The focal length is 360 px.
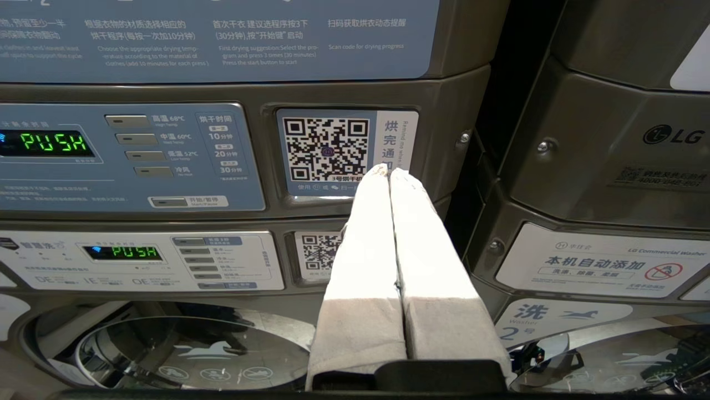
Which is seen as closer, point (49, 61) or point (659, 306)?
point (49, 61)

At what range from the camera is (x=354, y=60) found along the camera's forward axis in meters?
0.22

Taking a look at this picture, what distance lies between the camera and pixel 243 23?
20.0 centimetres

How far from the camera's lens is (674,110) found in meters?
0.24

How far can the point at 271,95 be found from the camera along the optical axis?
0.23 m

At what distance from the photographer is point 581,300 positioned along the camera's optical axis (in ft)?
1.41

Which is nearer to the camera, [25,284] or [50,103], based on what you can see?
[50,103]

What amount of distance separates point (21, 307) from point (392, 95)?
1.705 feet

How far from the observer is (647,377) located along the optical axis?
2.149 ft

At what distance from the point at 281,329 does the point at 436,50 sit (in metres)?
0.43

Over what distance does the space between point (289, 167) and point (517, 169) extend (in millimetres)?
201

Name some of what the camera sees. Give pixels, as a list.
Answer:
- black bar (438, 373)

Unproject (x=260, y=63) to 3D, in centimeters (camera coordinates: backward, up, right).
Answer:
(-21.7, 8.3, -5.7)

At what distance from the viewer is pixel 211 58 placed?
0.21 meters

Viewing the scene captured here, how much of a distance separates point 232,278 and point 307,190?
15.4 cm

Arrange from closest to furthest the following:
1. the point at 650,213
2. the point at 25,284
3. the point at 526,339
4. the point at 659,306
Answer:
the point at 650,213 → the point at 25,284 → the point at 659,306 → the point at 526,339

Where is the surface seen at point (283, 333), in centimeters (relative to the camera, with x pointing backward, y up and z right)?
(-52.3, -18.7, -10.5)

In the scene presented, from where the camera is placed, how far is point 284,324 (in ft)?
1.67
